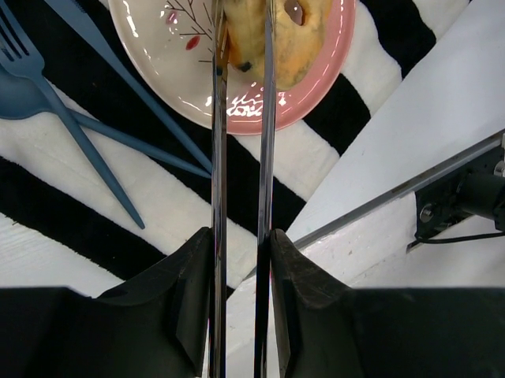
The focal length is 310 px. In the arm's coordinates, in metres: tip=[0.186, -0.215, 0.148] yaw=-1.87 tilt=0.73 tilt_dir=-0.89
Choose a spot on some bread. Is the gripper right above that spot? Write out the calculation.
Bread: at (296, 39)
Where the gripper would land: (178, 172)
Gap right in the picture ≈ 0.070 m
Gap up in the picture ≈ 0.097 m
Picture right, in the arm's axes = (cos(yaw), sin(yaw)) = (cos(-1.87), sin(-1.87)) = (-0.295, -0.956)
Picture up, in the arm's axes = (-sin(yaw), cos(yaw)) = (0.956, -0.295)
Move = gap right × picture right + gap up × picture up = 0.070 × (-0.295, -0.956) + 0.097 × (0.956, -0.295) = (0.072, -0.096) m
Goal = tip + move = (0.186, -0.215) + (0.072, -0.096) = (0.258, -0.311) m
Distance to move = √(0.072² + (-0.096)²) = 0.120 m
Lined up (within 0.02 m)? 0.120 ≥ 0.02, so no
